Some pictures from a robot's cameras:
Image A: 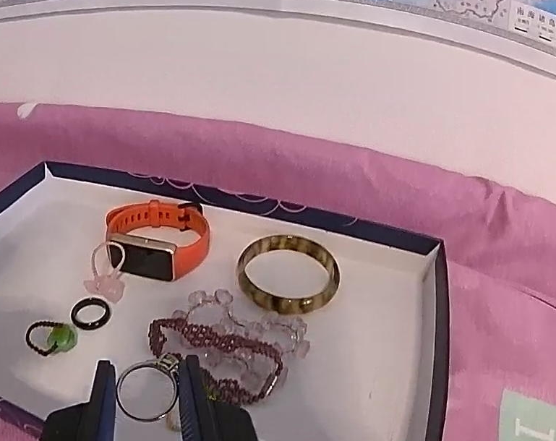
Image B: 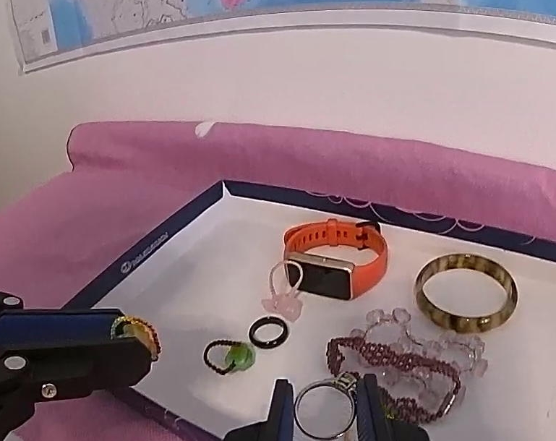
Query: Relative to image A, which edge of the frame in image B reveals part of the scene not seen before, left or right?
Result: left
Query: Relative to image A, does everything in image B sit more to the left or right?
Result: right
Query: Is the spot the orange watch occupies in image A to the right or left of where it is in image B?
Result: left
